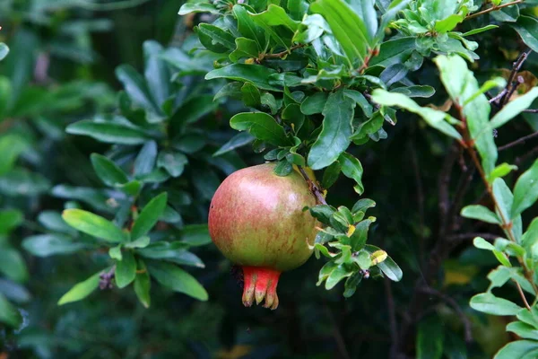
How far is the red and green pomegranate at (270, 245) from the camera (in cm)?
159.0
